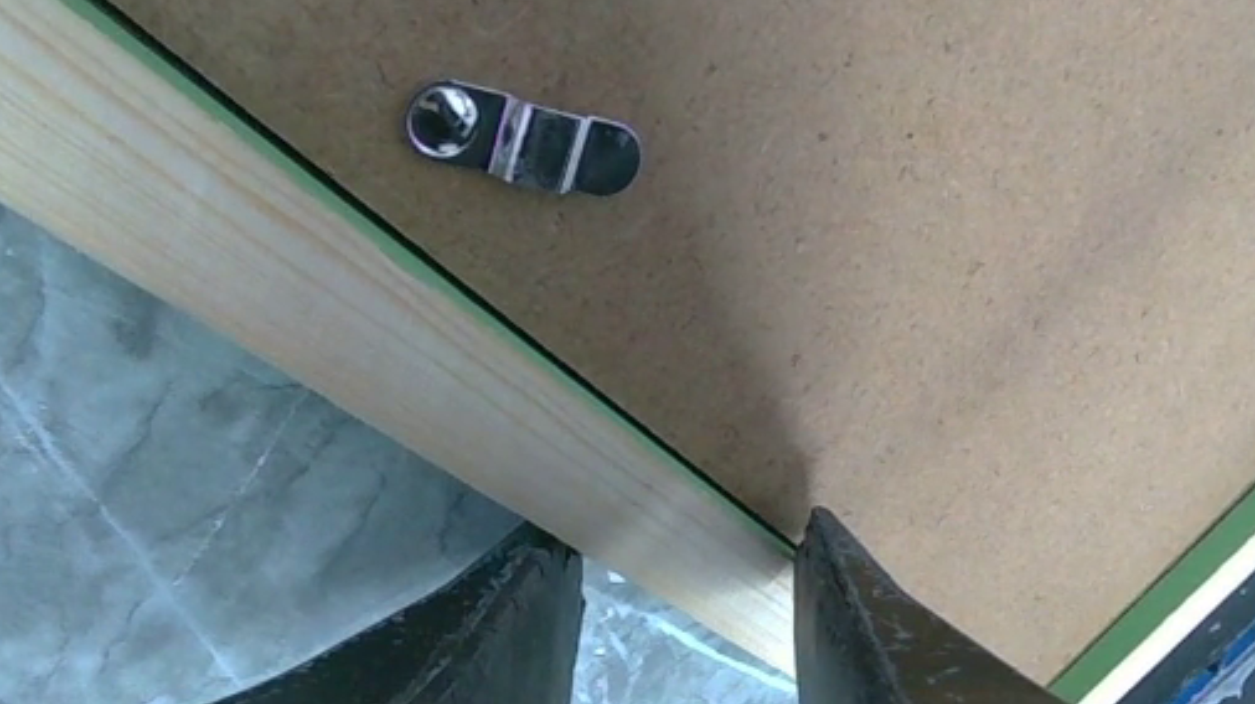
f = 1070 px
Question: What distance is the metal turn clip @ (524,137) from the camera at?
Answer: 10.9 cm.

